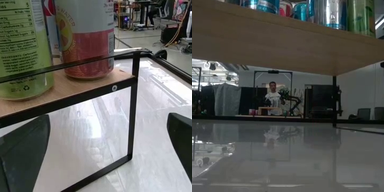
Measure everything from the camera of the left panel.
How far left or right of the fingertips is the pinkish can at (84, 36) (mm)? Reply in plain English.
The left-right offset of the pinkish can at (84, 36) with respect to the end effector is 19 mm to the left.
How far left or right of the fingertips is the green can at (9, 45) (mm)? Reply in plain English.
The left-right offset of the green can at (9, 45) with respect to the end effector is 81 mm to the left.
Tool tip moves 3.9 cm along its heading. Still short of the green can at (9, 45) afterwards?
yes
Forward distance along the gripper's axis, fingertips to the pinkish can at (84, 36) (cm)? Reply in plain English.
Moving straight along its axis, the tool tip reaches the level of the pinkish can at (84, 36) after 9.5 cm.
